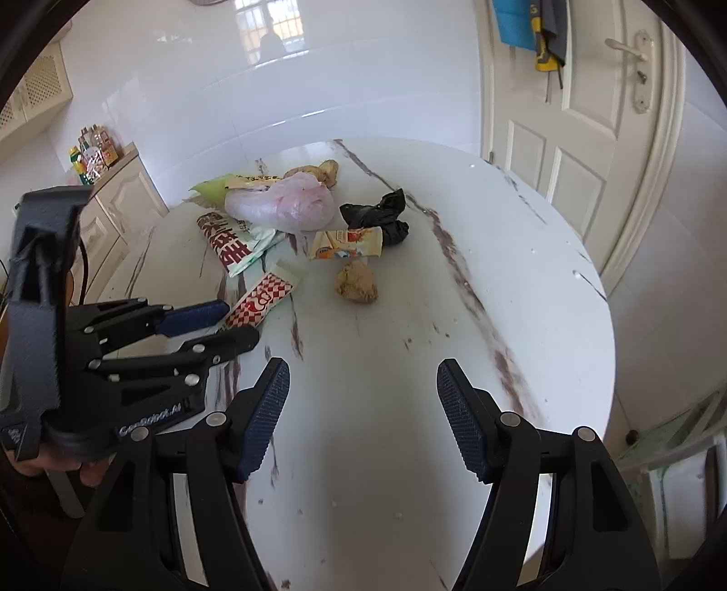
Question: For this image, determine the depth of the surface at (405, 155).
Answer: Approx. 312 mm.

Question: I want the one farther from the camera, the surface at (360, 112) or the surface at (183, 262).
Answer: The surface at (360, 112).

Question: Which has more distance from the camera: the surface at (488, 276) or the surface at (183, 439)?
Answer: The surface at (488, 276).

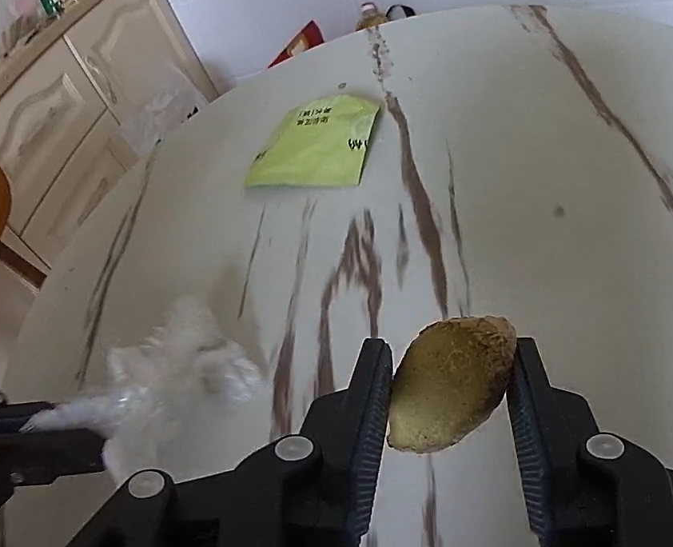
Question: For this image, determine the depth of the surface at (45, 157).
Answer: Approx. 845 mm.

Question: I want the one farther from the camera, the surface at (579, 455) or the surface at (343, 285).
Answer: The surface at (343, 285).

Question: Which has more distance from the camera: the surface at (58, 34) or the surface at (451, 306)?
Answer: The surface at (58, 34).

